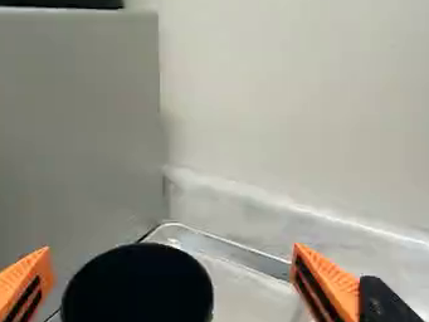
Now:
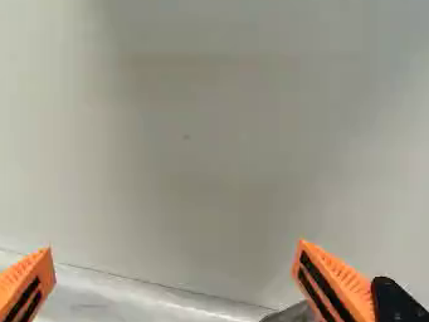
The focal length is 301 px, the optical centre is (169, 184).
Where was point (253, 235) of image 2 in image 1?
out of view
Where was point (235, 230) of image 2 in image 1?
out of view
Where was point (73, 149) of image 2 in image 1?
[404, 62]
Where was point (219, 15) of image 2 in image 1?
out of view
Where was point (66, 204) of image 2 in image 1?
[358, 129]
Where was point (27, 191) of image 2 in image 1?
[311, 115]
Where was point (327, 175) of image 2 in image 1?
out of view
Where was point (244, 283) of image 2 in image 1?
out of view
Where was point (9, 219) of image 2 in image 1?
[270, 147]
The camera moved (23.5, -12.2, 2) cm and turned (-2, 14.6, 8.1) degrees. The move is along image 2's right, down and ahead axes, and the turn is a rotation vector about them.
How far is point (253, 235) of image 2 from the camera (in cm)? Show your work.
Match in image 1: out of view, so can't triangulate
Estimated depth: about 30.7 cm
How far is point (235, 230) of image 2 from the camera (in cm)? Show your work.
Match in image 1: out of view, so can't triangulate
Estimated depth: about 31.1 cm
